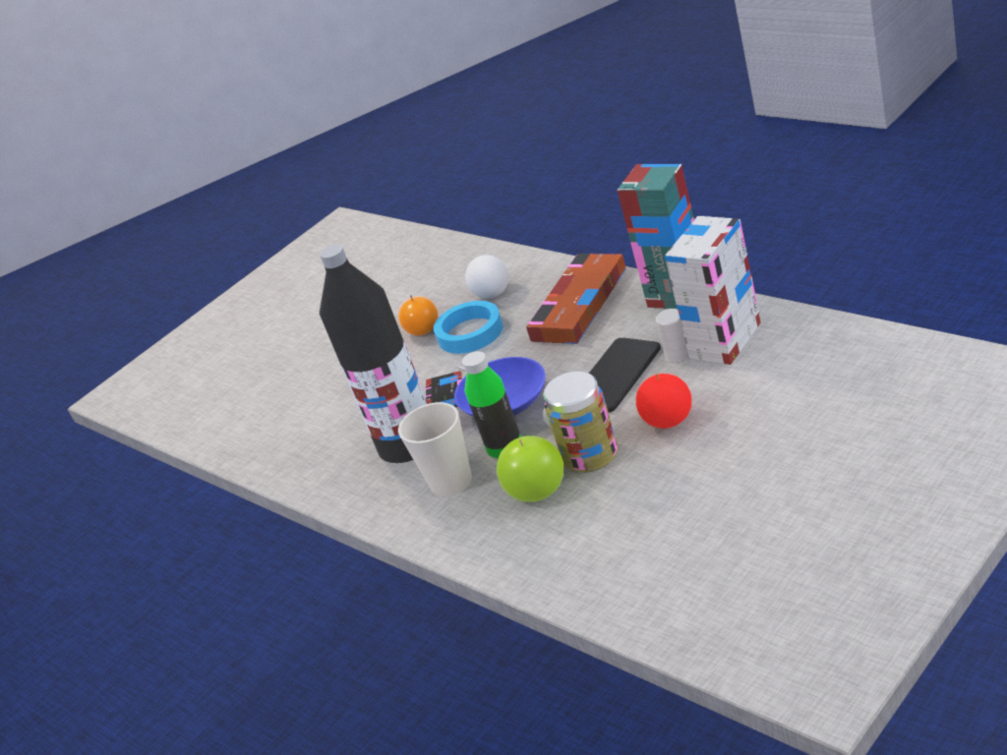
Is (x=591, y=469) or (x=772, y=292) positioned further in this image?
(x=772, y=292)

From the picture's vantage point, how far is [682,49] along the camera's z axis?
4.246 meters

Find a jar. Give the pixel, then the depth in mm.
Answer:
[580, 422], 1668 mm

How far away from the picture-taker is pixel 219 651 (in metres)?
2.611

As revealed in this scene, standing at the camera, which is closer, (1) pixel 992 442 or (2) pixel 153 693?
(1) pixel 992 442

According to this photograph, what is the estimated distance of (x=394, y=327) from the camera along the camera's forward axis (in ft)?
5.770

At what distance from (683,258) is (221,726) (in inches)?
50.21

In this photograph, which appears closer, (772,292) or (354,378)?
(354,378)

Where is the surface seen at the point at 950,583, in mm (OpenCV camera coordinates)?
(460, 212, 1418)

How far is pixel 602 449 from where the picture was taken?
1700 mm

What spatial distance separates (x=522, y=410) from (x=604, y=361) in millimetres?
141

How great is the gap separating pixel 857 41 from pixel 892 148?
278 millimetres

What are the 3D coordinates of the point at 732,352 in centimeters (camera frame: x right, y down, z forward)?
(30.1, -3.3, 181.5)

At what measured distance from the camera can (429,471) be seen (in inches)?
68.17

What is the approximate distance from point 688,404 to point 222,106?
2.965m

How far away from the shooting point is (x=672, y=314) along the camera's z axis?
6.016 feet

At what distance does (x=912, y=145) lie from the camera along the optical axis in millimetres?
3412

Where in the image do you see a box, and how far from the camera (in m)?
[713,289], 1.750 m

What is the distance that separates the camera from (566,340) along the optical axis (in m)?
1.959
